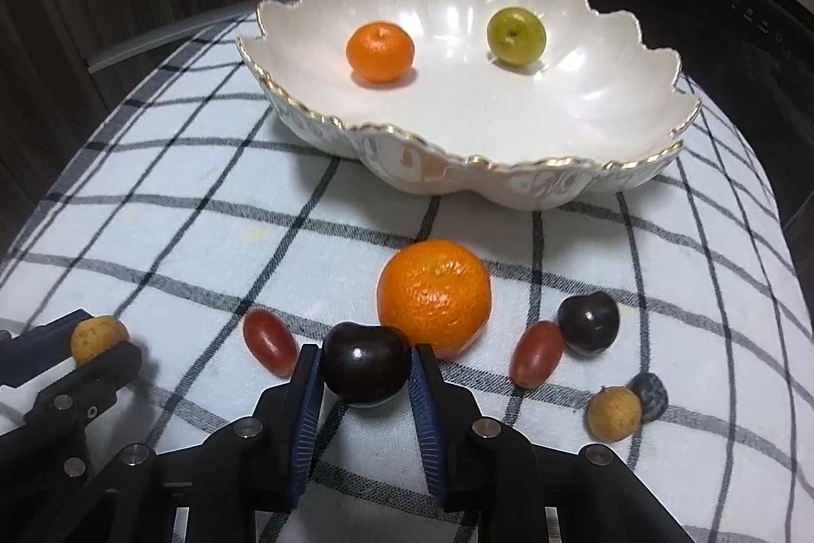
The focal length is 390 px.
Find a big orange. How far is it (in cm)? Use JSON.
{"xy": [434, 288], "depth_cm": 13.0}
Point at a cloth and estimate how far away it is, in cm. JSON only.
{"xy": [191, 211], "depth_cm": 20.1}
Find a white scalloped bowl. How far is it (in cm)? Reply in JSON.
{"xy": [594, 118], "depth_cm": 21.8}
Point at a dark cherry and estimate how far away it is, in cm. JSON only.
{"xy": [365, 363], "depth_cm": 11.0}
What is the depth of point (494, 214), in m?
0.189
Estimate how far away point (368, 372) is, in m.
0.106
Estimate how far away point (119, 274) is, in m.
0.178
